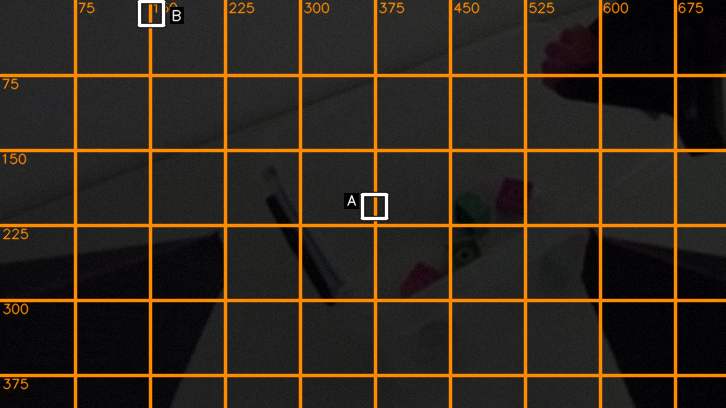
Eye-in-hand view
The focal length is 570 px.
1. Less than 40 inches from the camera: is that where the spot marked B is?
yes
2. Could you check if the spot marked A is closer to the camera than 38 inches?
yes
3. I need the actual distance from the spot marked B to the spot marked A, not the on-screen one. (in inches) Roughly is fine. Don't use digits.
thirteen inches
